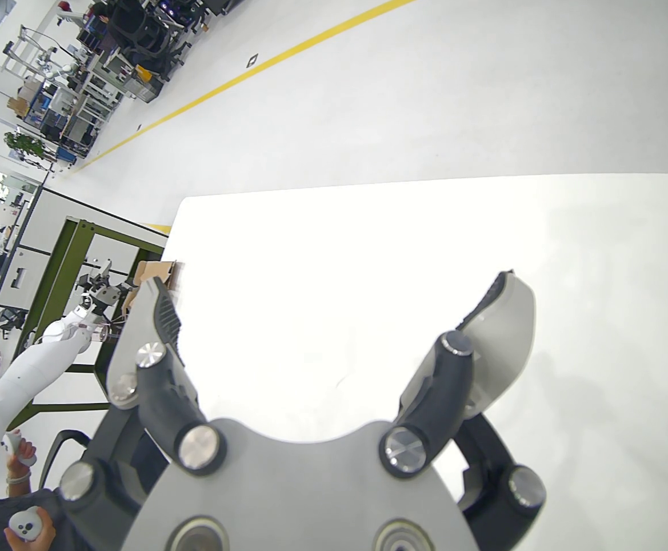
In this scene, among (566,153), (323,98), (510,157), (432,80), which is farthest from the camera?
(323,98)

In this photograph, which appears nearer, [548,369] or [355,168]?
[548,369]

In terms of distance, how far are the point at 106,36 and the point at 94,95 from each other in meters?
2.201

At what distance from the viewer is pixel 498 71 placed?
1.027m

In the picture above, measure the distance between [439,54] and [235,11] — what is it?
3.358 m

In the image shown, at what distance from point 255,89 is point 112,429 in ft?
8.544

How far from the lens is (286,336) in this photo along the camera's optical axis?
0.454m

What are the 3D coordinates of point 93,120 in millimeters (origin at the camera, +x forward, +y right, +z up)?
(4358, -4499, 2878)

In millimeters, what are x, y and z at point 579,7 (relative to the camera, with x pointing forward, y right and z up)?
(901, 966, 1031)

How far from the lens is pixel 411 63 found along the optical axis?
1.285 meters

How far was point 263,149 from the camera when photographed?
68.99 inches

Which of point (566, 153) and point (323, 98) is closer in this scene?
point (566, 153)

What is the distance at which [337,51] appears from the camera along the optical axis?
64.80 inches

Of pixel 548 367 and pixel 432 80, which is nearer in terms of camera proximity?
pixel 548 367

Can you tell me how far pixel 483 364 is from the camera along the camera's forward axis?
8.1cm

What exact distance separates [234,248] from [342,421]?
408mm

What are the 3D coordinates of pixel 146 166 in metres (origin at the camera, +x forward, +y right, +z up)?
(2.846, -2.161, 1.250)

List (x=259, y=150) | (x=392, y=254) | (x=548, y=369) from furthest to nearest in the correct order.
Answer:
(x=259, y=150)
(x=392, y=254)
(x=548, y=369)

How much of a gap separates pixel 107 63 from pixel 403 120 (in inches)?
163.80

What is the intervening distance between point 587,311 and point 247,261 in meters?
0.518

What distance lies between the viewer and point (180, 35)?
336.7 centimetres

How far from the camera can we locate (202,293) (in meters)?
0.603

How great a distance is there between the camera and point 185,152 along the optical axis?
241.4 cm
